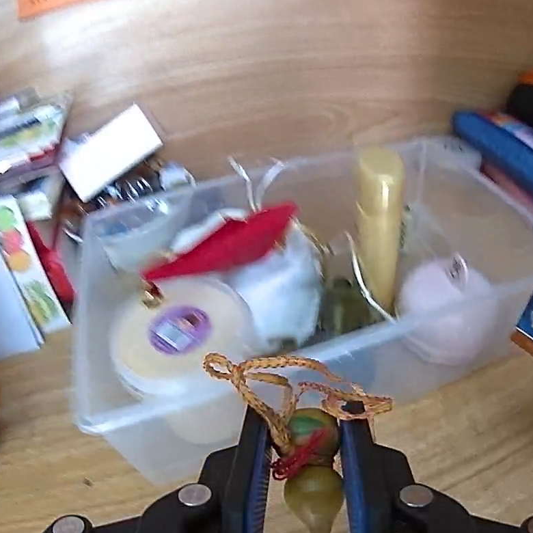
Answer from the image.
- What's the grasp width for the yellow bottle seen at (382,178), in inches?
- The yellow bottle seen at (382,178): about 0.9 inches.
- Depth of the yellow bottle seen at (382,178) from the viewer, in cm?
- Looks like 19.3 centimetres.
